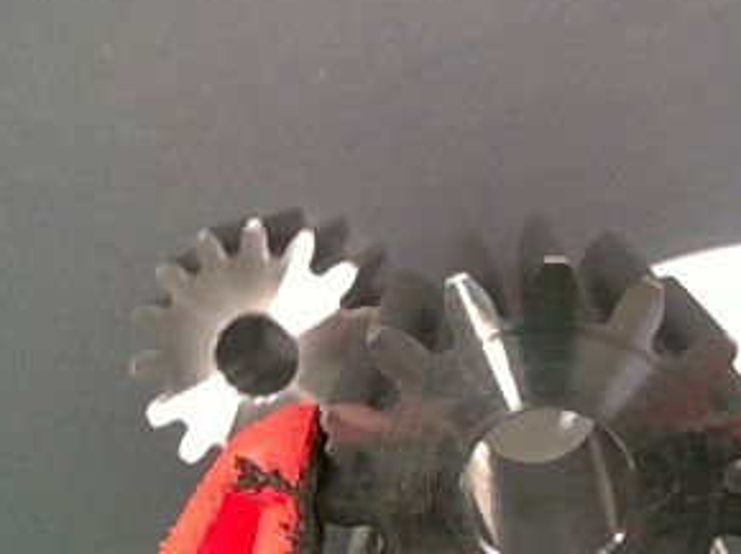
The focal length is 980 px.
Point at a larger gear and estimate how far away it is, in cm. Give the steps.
Position in the image: (586, 453)
Edges: (332, 458), (725, 469)
Span in pixels = √((725 − 332)² + (469 − 458)²) = 393 px
True span ≈ 3.4 cm
Distance from the camera = focal length × true span / span in pixels = 980 × 3.4 / 393 = 8.5 cm
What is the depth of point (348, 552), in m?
0.096
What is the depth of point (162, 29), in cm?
21.0
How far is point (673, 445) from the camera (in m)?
0.084
